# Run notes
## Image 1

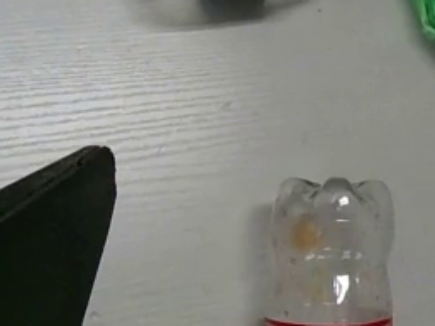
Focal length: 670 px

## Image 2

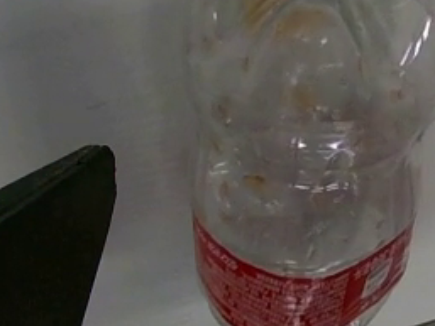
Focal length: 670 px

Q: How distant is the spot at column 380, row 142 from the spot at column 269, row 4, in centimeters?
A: 3.8
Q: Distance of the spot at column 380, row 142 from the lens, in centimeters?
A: 14.1
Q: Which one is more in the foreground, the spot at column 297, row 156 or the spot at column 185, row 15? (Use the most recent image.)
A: spot at column 297, row 156
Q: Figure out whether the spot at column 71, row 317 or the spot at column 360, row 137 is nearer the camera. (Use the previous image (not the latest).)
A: spot at column 71, row 317
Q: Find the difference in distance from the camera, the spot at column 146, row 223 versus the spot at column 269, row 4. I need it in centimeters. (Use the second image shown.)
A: 8.6
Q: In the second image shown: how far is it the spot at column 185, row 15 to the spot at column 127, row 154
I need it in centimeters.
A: 4.6
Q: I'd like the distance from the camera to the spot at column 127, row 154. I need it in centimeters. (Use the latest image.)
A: 20.0
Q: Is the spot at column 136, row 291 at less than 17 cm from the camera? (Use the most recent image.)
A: No
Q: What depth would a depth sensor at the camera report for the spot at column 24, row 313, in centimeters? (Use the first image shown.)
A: 11.6
